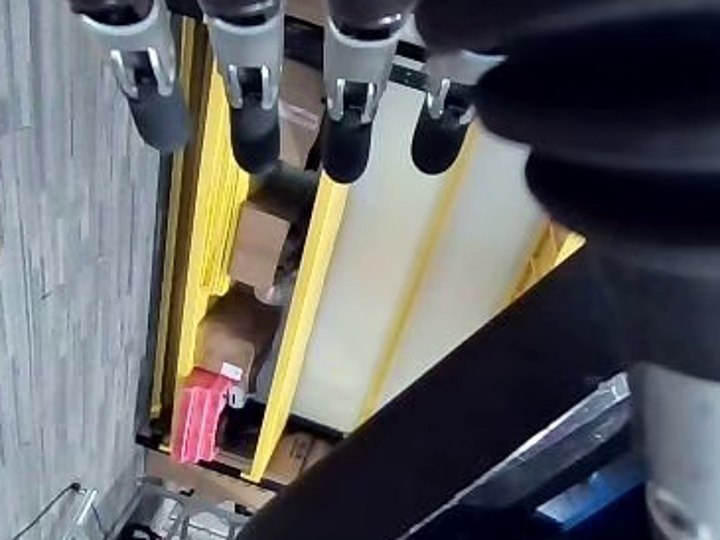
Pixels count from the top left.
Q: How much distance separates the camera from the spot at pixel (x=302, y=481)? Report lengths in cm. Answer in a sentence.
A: Its depth is about 20 centimetres.
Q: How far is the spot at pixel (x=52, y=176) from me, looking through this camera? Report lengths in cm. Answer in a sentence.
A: The spot at pixel (x=52, y=176) sits about 144 centimetres away.
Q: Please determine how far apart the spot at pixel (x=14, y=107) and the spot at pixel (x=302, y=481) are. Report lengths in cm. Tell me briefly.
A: Somewhere around 131 centimetres.
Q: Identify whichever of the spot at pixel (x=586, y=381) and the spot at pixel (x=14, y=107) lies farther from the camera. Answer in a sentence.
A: That would be the spot at pixel (x=14, y=107).
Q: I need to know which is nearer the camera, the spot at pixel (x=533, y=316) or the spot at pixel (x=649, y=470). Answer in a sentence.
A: The spot at pixel (x=649, y=470) is closest.
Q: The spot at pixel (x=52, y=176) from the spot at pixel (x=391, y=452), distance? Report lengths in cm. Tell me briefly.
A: Estimated: 149 centimetres.
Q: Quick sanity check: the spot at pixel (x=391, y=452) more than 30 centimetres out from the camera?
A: no
